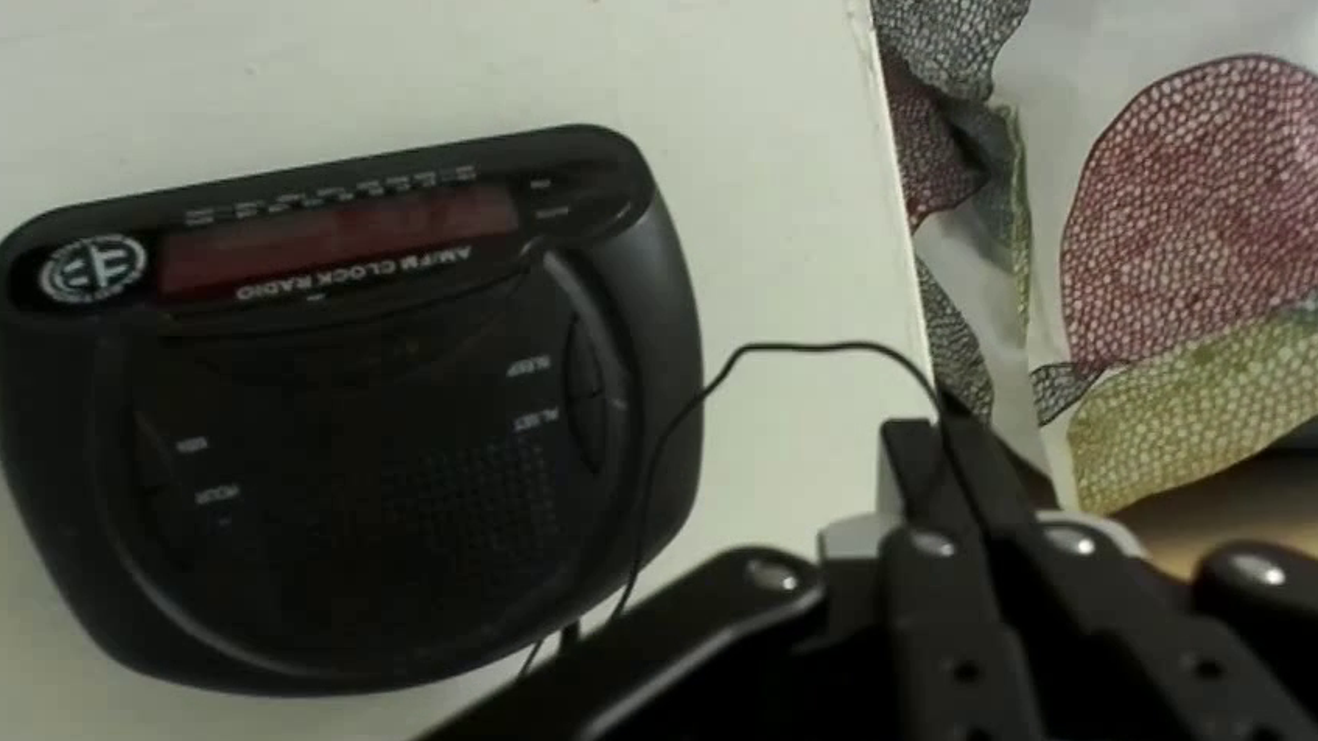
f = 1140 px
| the black clock radio seen at (346, 361) width (real) | 0.13 m |
| the black clock radio seen at (346, 361) distance to camera | 0.21 m |
